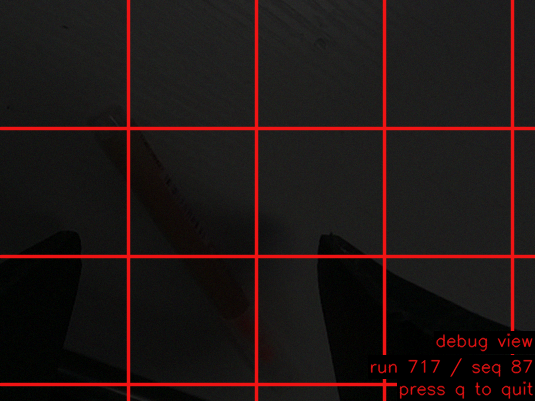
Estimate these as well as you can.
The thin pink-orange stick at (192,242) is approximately 0.011 meters in width.
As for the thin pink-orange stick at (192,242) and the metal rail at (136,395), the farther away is the metal rail.
